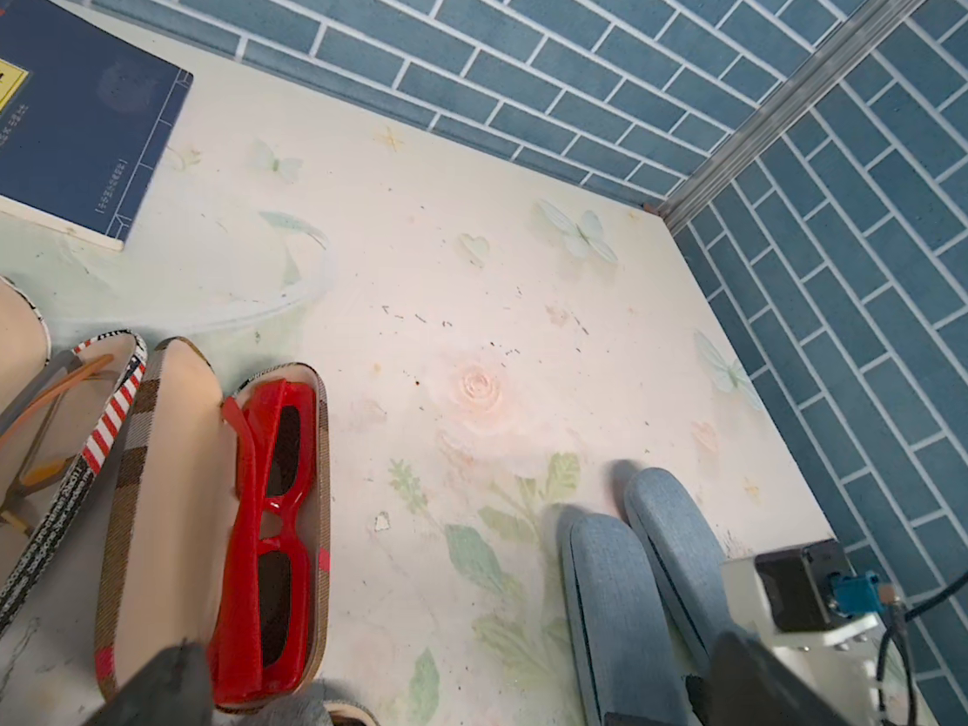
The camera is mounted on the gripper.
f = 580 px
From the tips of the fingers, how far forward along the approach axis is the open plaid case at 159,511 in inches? 5.2
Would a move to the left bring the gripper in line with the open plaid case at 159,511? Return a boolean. true
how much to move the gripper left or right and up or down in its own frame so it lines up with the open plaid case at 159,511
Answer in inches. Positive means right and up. -5.1, -3.8
